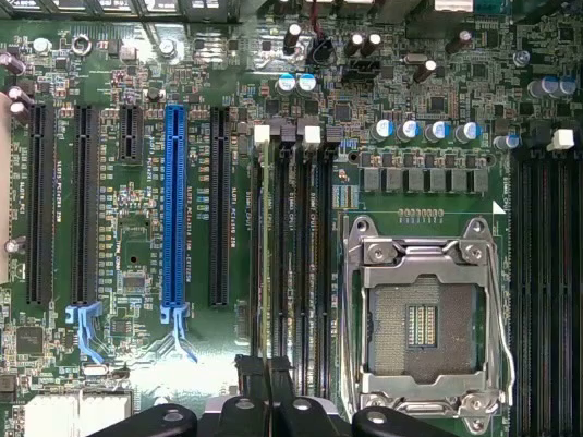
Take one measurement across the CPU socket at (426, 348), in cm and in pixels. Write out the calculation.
Real size ≈ 8.3 cm
Endpoints: (425, 415), (429, 238)
Size in pixels = √((429 − 425)² + (415 − 238)²) = 177 px
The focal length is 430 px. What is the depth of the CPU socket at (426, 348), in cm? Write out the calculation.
Distance from the camera = focal length × real size / size in pixels = 430 × 8.3 / 177 = 20.2 cm
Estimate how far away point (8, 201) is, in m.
0.197
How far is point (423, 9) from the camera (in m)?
0.186
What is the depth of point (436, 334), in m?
0.202
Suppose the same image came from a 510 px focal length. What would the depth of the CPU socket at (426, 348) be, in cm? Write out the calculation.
Distance from the camera = focal length × real size / size in pixels = 510 × 8.3 / 177 = 23.9 cm
